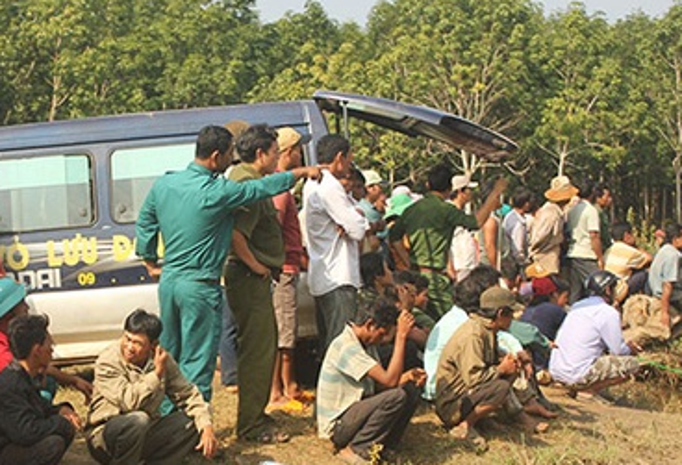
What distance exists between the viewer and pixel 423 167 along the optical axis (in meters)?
40.5

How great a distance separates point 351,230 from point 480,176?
36.6m

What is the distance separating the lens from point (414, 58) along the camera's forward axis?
4248 cm

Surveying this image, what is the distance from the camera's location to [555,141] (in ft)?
147

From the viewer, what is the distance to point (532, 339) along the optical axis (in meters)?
9.96

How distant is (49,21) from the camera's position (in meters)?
37.0

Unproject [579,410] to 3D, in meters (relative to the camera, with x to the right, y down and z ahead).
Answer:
(1.73, 1.30, 9.85)

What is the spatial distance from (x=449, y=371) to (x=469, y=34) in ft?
117

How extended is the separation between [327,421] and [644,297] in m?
5.85

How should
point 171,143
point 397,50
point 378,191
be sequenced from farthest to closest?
point 397,50
point 378,191
point 171,143

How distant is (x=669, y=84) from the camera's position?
4974 cm

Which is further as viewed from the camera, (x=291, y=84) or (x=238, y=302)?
(x=291, y=84)

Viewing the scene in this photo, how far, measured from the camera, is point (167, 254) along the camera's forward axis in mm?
8022

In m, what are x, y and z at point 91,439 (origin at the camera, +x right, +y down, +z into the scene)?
(-1.38, 1.15, 7.33)

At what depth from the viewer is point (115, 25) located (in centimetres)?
5635

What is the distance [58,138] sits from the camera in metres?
9.94

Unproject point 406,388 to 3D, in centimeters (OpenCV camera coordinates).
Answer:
(39, 93, 805)

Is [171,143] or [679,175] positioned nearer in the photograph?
[171,143]

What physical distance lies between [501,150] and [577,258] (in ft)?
7.60

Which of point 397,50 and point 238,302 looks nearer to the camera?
point 238,302

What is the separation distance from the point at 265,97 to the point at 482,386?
1438 inches

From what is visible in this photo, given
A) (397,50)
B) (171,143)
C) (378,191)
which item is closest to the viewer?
(171,143)

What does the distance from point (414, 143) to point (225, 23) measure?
1414 centimetres
